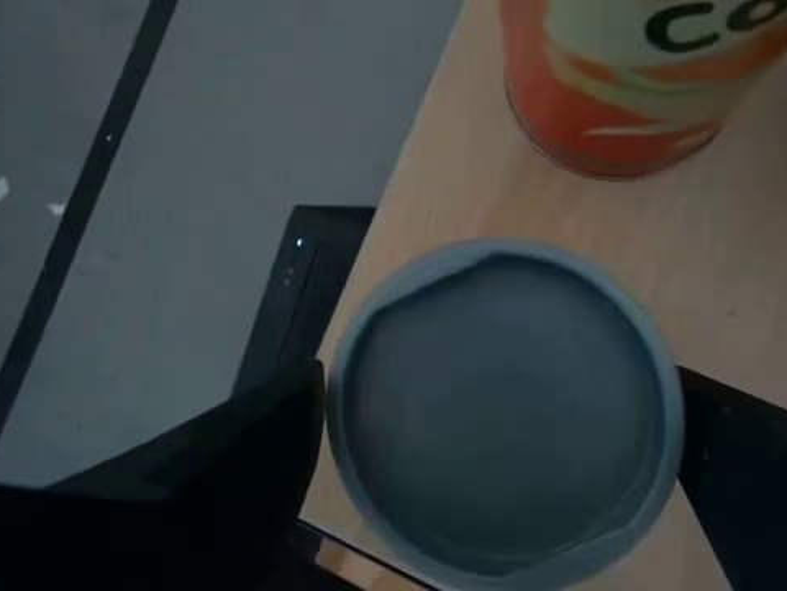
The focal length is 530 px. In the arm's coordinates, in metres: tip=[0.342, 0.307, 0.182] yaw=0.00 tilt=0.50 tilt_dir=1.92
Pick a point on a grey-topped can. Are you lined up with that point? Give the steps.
Grey-topped can: pixel (504, 403)
Spot straight below the gripper: (503, 393)
Gap right in the image ≈ 0.001 m
Gap up in the image ≈ -0.001 m
Image right, in the arm's axes = (cos(yaw), sin(yaw)) = (cos(0.00), sin(0.00)) = (1.000, 0.000)
Image up, in the arm's axes = (-sin(yaw), cos(yaw)) = (0.000, 1.000)
Move = gap right * image right + gap up * image up = 0.001 * (1.000, 0.000) + (-0.001) * (0.000, 1.000) = (0.001, -0.001) m
New position = tip + move = (0.342, 0.307) + (0.001, -0.001) = (0.343, 0.306) m
Length of the move = sqrt(0.001^2 + (-0.001)^2) = 0.001 m
Lined up (within 0.02 m)? 0.001 < 0.02, so yes
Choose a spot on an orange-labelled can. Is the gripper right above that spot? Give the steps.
Orange-labelled can: pixel (638, 82)
Spot straight below the gripper: (503, 393)
Gap right in the image ≈ 0.028 m
Gap up in the image ≈ 0.060 m
Image right, in the arm's axes = (cos(yaw), sin(yaw)) = (cos(0.00), sin(0.00)) = (1.000, 0.000)
Image up, in the arm's axes = (-sin(yaw), cos(yaw)) = (0.000, 1.000)
Move = gap right * image right + gap up * image up = 0.028 * (1.000, 0.000) + 0.060 * (0.000, 1.000) = (0.028, 0.060) m
New position = tip + move = (0.342, 0.307) + (0.028, 0.060) = (0.370, 0.367) m
Length of the move = sqrt(0.028^2 + 0.060^2) = 0.066 m
Lined up (within 0.02 m)? 0.066 >= 0.02, so no
